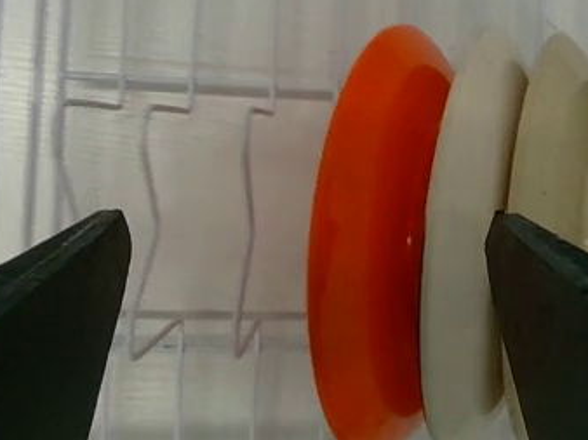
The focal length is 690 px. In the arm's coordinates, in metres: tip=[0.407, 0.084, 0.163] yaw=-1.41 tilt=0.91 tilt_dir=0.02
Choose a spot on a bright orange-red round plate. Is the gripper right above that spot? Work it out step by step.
Bright orange-red round plate: at (371, 239)
Spot straight below the gripper: (246, 193)
Error right in the picture ≈ 0.023 m
Error up in the picture ≈ -0.007 m
Picture right, in the arm's axes = (cos(yaw), sin(yaw)) = (cos(-1.41), sin(-1.41)) = (0.160, -0.987)
Picture up, in the arm's axes = (-sin(yaw), cos(yaw)) = (0.987, 0.160)
Move = error right × picture right + error up × picture up = 0.023 × (0.160, -0.987) + (-0.007) × (0.987, 0.160) = (-0.003, -0.024) m
Target = tip + move = (0.407, 0.084) + (-0.003, -0.024) = (0.404, 0.060) m
Distance to move = √((-0.003)² + (-0.024)²) = 0.024 m
Lined up (within 0.02 m)? 0.024 ≥ 0.02, so no
